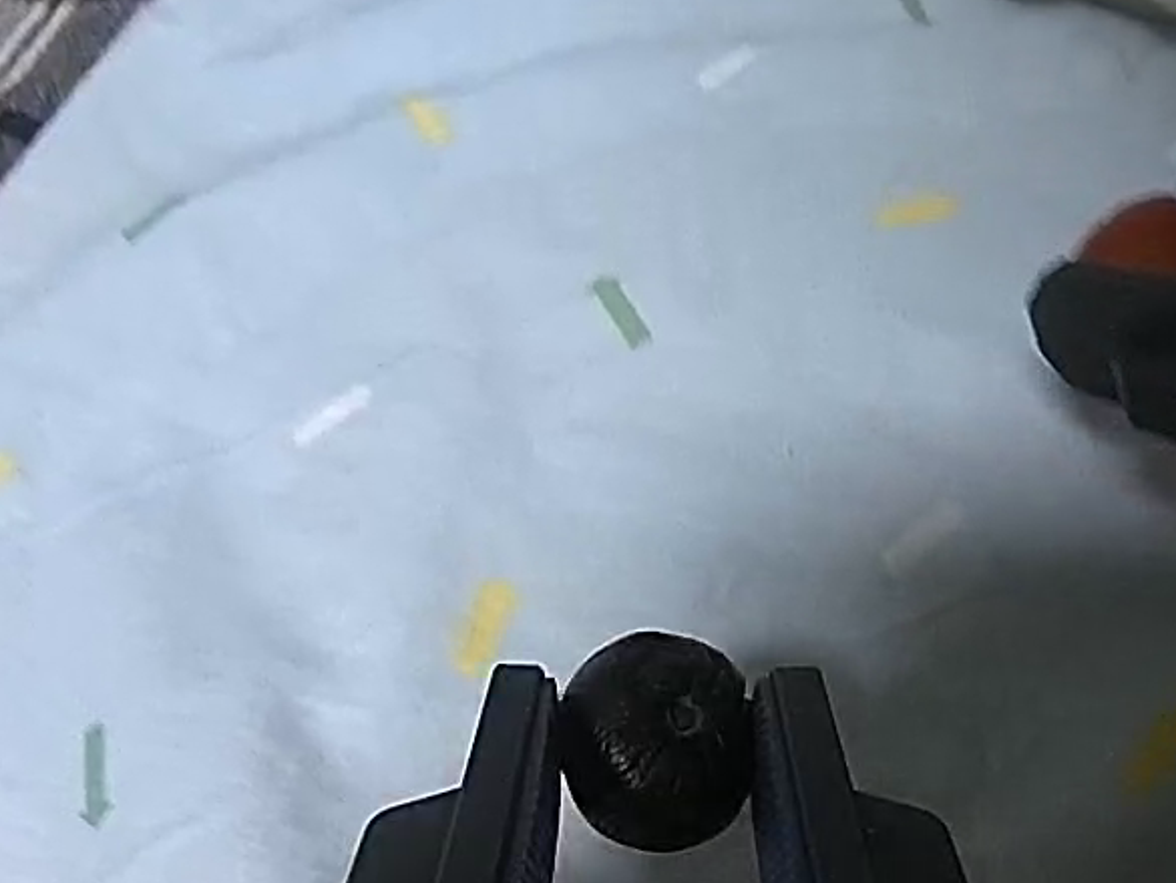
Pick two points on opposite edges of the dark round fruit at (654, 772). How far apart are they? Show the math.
Real size ≈ 2.3 cm
Opposite edges: (654, 632), (654, 851)
Size in pixels = 851 − 632 = 219 px
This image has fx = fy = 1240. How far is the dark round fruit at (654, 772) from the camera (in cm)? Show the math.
Depth = focal length × real size ÷ size in pixels = 1240 × 2.3 ÷ 219 = 13.0 cm
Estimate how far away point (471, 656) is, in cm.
17.1
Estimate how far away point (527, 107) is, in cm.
24.8
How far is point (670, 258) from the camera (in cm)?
22.0
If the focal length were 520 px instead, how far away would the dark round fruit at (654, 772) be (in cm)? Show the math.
Depth = focal length × real size ÷ size in pixels = 520 × 2.3 ÷ 219 = 5.5 cm
